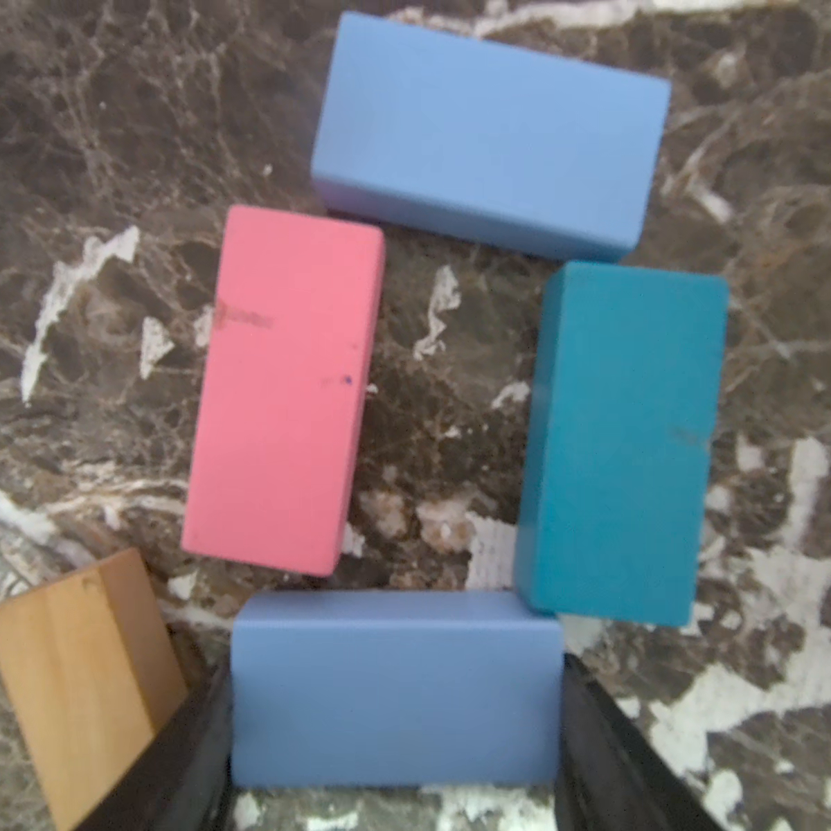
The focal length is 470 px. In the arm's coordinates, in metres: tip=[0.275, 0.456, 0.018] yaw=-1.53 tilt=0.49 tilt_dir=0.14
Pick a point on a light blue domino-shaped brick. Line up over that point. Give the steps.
Light blue domino-shaped brick: at (395, 690)
Spot straight below the gripper: (397, 683)
Gap right in the picture ≈ 0.000 m
Gap up in the picture ≈ 0.004 m
Picture right, in the arm's axes = (cos(yaw), sin(yaw)) = (cos(-1.53), sin(-1.53)) = (0.041, -0.999)
Picture up, in the arm's axes = (-sin(yaw), cos(yaw)) = (0.999, 0.041)
Move = gap right × picture right + gap up × picture up = 0.000 × (0.041, -0.999) + 0.004 × (0.999, 0.041) = (0.004, 0.000) m
New position = tip + move = (0.275, 0.456) + (0.004, 0.000) = (0.279, 0.456) m
Distance to move = √(0.004² + 0.000²) = 0.004 m
Already lined up (within 0.02 m)? 0.004 < 0.02, so yes
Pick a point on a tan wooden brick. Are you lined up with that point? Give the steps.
Tan wooden brick: at (81, 682)
Spot straight below the gripper: (397, 683)
Gap right in the picture ≈ -0.059 m
Gap up in the picture ≈ 0.003 m
Picture right, in the arm's axes = (cos(yaw), sin(yaw)) = (cos(-1.53), sin(-1.53)) = (0.041, -0.999)
Picture up, in the arm's axes = (-sin(yaw), cos(yaw)) = (0.999, 0.041)
Move = gap right × picture right + gap up × picture up = -0.059 × (0.041, -0.999) + 0.003 × (0.999, 0.041) = (0.001, 0.059) m
New position = tip + move = (0.275, 0.456) + (0.001, 0.059) = (0.276, 0.515) m
Distance to move = √(0.001² + 0.059²) = 0.059 m
Lined up (within 0.02 m)? 0.059 ≥ 0.02, so no
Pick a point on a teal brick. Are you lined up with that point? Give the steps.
Teal brick: at (624, 444)
Spot straight below the gripper: (397, 683)
Gap right in the picture ≈ 0.041 m
Gap up in the picture ≈ 0.046 m
Picture right, in the arm's axes = (cos(yaw), sin(yaw)) = (cos(-1.53), sin(-1.53)) = (0.041, -0.999)
Picture up, in the arm's axes = (-sin(yaw), cos(yaw)) = (0.999, 0.041)
Move = gap right × picture right + gap up × picture up = 0.041 × (0.041, -0.999) + 0.046 × (0.999, 0.041) = (0.048, -0.039) m
New position = tip + move = (0.275, 0.456) + (0.048, -0.039) = (0.323, 0.417) m
Distance to move = √(0.048² + (-0.039)²) = 0.062 m
Lined up (within 0.02 m)? 0.062 ≥ 0.02, so no
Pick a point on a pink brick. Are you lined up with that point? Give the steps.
Pink brick: at (282, 388)
Spot straight below the gripper: (397, 683)
Gap right in the picture ≈ -0.021 m
Gap up in the picture ≈ 0.055 m
Picture right, in the arm's axes = (cos(yaw), sin(yaw)) = (cos(-1.53), sin(-1.53)) = (0.041, -0.999)
Picture up, in the arm's axes = (-sin(yaw), cos(yaw)) = (0.999, 0.041)
Move = gap right × picture right + gap up × picture up = -0.021 × (0.041, -0.999) + 0.055 × (0.999, 0.041) = (0.054, 0.023) m
New position = tip + move = (0.275, 0.456) + (0.054, 0.023) = (0.329, 0.479) m
Distance to move = √(0.054² + 0.023²) = 0.059 m
Lined up (within 0.02 m)? 0.059 ≥ 0.02, so no
